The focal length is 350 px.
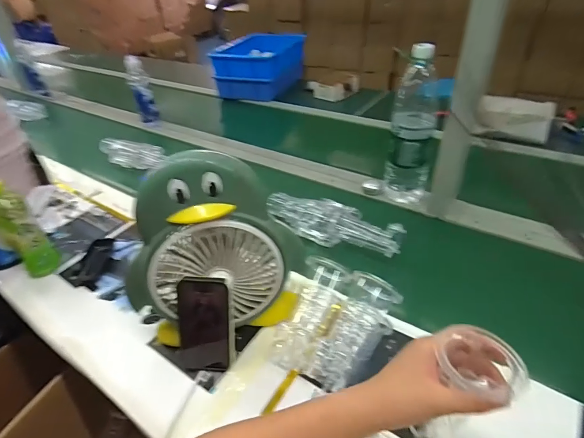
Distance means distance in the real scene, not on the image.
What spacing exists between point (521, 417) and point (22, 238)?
2.716 feet

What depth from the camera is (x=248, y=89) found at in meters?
1.390

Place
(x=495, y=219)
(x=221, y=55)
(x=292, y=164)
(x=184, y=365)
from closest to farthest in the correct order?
1. (x=184, y=365)
2. (x=495, y=219)
3. (x=292, y=164)
4. (x=221, y=55)

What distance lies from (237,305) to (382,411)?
28.9cm

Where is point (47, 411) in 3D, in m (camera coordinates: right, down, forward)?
(-0.457, 0.359, 0.641)

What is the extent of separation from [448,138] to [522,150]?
20.98 inches

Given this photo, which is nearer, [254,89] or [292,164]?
[292,164]

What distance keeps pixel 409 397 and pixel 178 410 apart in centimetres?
32.6

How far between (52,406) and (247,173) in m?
0.603

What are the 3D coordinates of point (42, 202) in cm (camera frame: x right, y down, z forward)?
(-63.0, -4.2, 86.7)

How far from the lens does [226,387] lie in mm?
498

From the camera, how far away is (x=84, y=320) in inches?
23.40

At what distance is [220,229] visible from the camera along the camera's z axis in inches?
23.01

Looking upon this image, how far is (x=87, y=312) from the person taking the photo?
607 millimetres

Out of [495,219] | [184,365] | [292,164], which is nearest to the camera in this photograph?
[184,365]

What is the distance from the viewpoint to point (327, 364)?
471 mm

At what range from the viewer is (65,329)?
582 millimetres

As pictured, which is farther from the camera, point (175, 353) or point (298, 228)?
point (298, 228)

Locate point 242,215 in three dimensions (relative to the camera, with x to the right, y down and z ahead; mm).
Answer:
(-66, -5, 462)

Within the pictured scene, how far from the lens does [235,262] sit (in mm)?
599

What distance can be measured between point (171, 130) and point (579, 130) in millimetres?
1317

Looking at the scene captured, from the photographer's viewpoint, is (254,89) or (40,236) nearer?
(40,236)

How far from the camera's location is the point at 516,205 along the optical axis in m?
1.144
